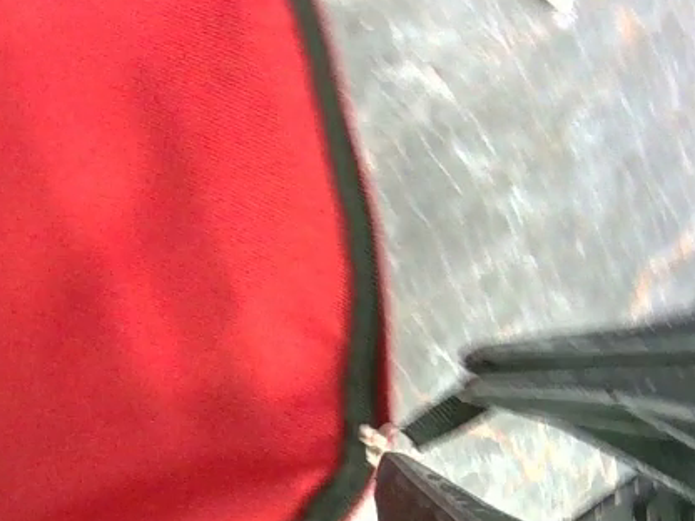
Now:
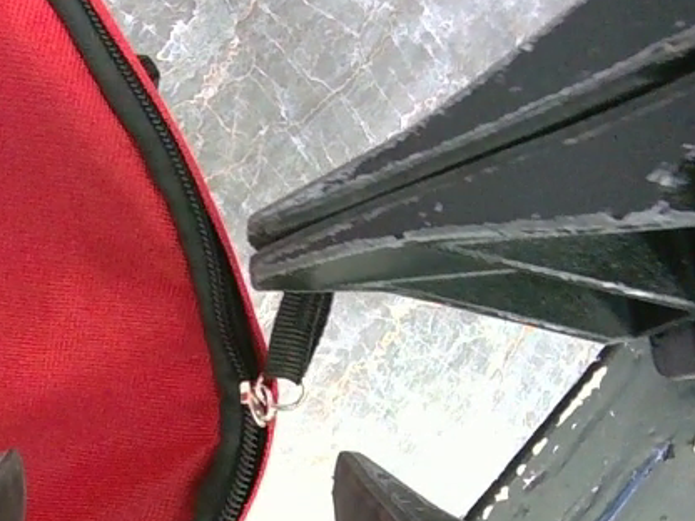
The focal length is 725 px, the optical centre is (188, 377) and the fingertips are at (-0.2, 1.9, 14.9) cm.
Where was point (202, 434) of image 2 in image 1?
[321, 457]
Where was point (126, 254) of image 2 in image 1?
[304, 297]
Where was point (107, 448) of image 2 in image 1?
[232, 447]
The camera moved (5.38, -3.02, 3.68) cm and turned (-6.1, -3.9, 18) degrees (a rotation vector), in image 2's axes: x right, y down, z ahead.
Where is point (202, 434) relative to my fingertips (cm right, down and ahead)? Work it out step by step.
Match in image 1: (321, 457)
Lens distortion: small
Without the rotation = (321, 457) rotated by (6.1, 3.9, -18) degrees = (378, 328)
Disparity in x = 378 - 202 = 176 px
Pixels from centre = 378 - 188 = 190 px
Depth = (focal length * move right - pixels from centre * move ahead) / disparity = (725 * 5.38 - 190 * 3.68) / 176 = (3900.5 - 699.2) / 176 = 3201.3 / 176 = 18.2 cm
Right of the camera = (x - centre x) * depth / focal length = (202 - 188) * 18.2 / 725 = 0.4 cm
Down from the camera = (y - centre y) * depth / focal length = (434 - 377) * 18.2 / 725 = 1.4 cm
Offset = (right, down, depth) - fingertips = (0.4, 1.4, 18.2) - (-0.2, 1.9, 14.9) = (0.6, -0.5, 3.3) cm
Between the fingers? no
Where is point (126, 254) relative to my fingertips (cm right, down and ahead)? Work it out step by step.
Match in image 1: (304, 297)
Lens distortion: small
Without the rotation = (304, 297) rotated by (6.1, 3.9, -18) degrees = (313, 176)
Disparity in x = 313 - 126 = 187 px
Pixels from centre = 313 - 188 = 125 px
Depth = (focal length * move right - pixels from centre * move ahead) / disparity = (725 * 5.38 - 125 * 3.68) / 187 = (3900.5 - 460) / 187 = 3440.5 / 187 = 18.4 cm
Right of the camera = (x - centre x) * depth / focal length = (126 - 188) * 18.4 / 725 = -1.6 cm
Down from the camera = (y - centre y) * depth / focal length = (254 - 377) * 18.4 / 725 = -3.1 cm
Offset = (right, down, depth) - fingertips = (-1.6, -3.1, 18.4) - (-0.2, 1.9, 14.9) = (-1.4, -5.0, 3.5) cm
Between the fingers? no
